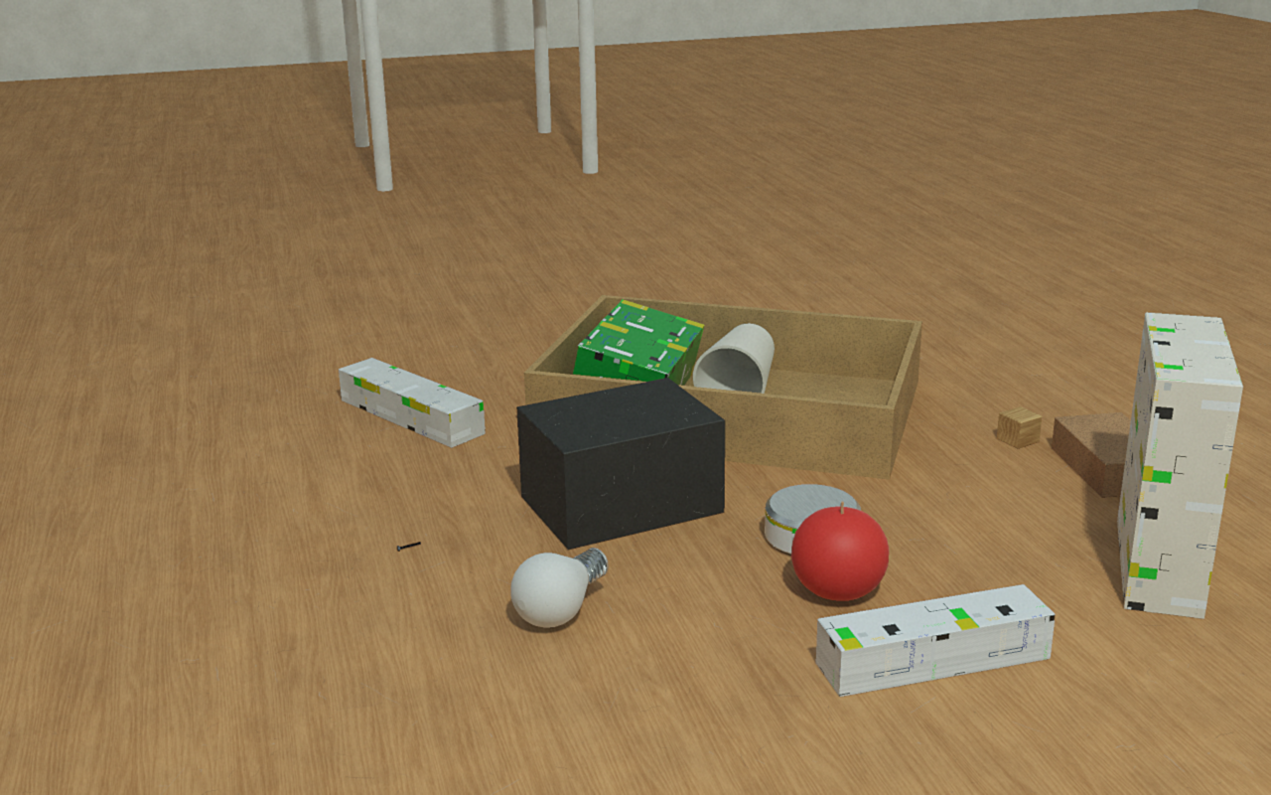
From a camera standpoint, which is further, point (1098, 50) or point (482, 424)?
point (1098, 50)

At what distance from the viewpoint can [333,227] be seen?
7.315 ft

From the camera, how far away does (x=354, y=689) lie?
1.035 meters

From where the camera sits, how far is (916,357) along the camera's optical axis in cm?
151.1

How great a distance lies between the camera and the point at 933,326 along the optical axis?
68.88 inches

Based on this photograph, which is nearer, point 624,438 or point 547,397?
point 624,438

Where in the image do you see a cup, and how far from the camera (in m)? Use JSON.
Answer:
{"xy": [737, 363], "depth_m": 1.579}

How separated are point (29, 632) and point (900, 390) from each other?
819mm

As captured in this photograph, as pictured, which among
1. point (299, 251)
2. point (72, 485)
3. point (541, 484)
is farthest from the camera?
point (299, 251)

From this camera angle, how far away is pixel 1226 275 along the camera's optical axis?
1.920 metres

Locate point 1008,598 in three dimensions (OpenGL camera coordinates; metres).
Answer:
(0.288, -0.156, -1.062)

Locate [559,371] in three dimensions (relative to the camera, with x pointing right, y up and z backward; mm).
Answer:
(-83, 29, -1506)

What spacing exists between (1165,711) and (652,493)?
18.38 inches

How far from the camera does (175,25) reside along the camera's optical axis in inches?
143.77

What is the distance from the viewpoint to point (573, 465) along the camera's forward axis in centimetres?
119.8

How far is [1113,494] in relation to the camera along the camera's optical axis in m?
1.304

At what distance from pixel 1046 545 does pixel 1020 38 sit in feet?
10.154

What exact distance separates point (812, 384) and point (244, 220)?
1142mm
